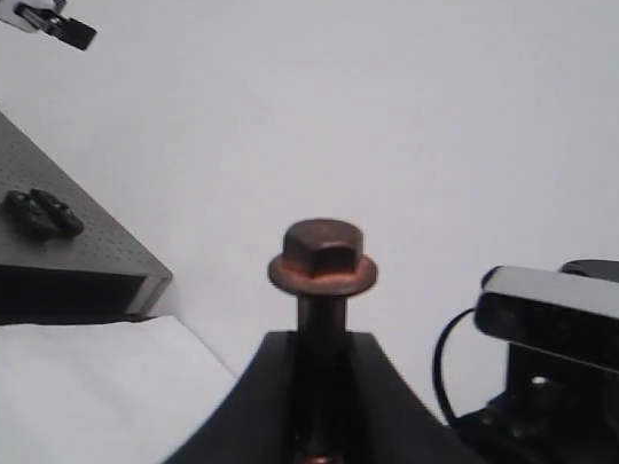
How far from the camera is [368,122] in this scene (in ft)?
2.781

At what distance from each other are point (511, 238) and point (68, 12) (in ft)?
3.082

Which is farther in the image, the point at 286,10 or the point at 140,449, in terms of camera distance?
the point at 286,10

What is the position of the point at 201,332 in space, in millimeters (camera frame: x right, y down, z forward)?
(-175, 163, 921)

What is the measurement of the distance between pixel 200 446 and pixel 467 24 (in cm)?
83.0

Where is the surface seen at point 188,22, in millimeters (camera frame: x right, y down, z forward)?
(-211, -367, 990)

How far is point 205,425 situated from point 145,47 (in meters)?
1.048

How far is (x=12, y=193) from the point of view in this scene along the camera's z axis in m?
0.784

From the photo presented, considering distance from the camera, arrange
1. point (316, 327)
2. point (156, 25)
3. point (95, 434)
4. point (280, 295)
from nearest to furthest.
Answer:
point (316, 327), point (95, 434), point (280, 295), point (156, 25)

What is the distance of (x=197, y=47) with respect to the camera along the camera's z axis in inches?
38.51

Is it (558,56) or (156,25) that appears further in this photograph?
(156,25)

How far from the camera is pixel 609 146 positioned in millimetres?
714

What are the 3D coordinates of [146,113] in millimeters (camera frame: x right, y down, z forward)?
(-291, -211, 1011)

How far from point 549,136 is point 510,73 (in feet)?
0.341

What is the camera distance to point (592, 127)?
0.724 m

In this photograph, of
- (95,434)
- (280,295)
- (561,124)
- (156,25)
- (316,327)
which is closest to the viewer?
(316,327)

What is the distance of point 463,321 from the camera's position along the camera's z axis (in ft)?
2.481

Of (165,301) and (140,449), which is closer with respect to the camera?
(140,449)

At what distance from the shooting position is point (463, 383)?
0.745 metres

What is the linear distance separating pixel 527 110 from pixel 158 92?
0.617 metres

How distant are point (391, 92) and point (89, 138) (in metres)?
0.575

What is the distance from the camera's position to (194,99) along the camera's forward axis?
97.3 cm

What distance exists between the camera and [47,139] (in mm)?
1102
